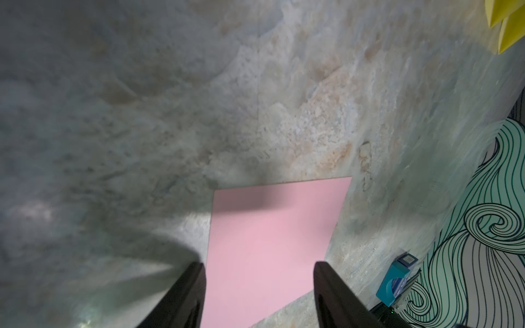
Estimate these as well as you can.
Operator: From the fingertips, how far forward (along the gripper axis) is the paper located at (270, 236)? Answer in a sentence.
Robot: To be level with the paper located at (270, 236), the gripper must still advance 2.8 cm.
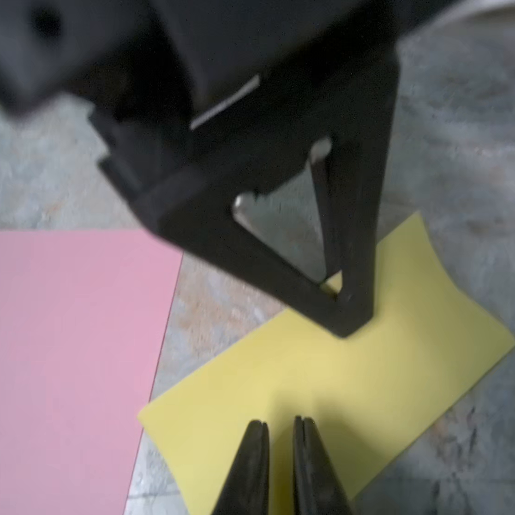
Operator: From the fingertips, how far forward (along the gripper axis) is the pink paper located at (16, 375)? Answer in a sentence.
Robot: To be level with the pink paper located at (16, 375), the gripper must still advance 3.1 cm.
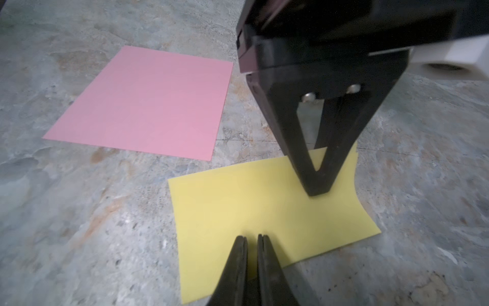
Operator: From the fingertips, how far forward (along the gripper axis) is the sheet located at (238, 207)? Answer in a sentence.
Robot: To be level with the sheet located at (238, 207), the gripper must still advance 1.9 cm.
